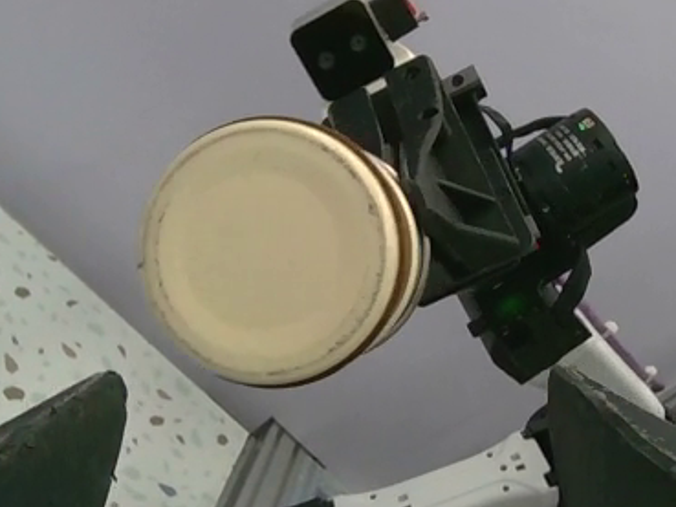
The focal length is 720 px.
Guess how far the spot at pixel 319,432 is from the lens. (Unit: centimeters) 92.8
I'm checking: the spot at pixel 662,438 further than 4.6 cm from the camera? Yes.
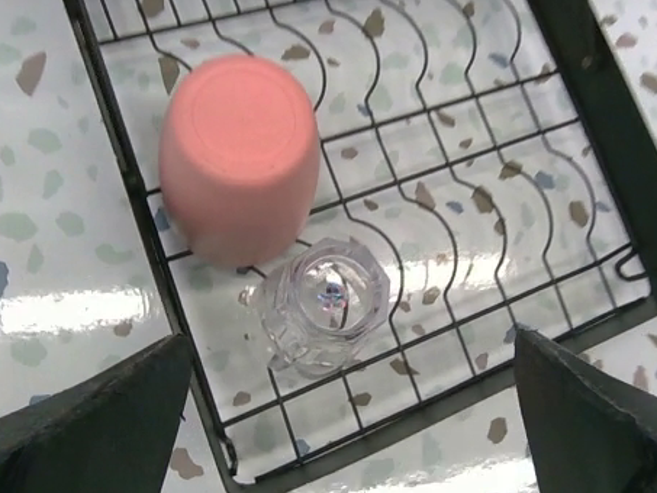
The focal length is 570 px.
Guess how far the spot at pixel 625,406 is from the lens. (Unit: centimeters) 8.7
I'm checking: the spot at pixel 608,366 further than 70 cm from the camera? No.
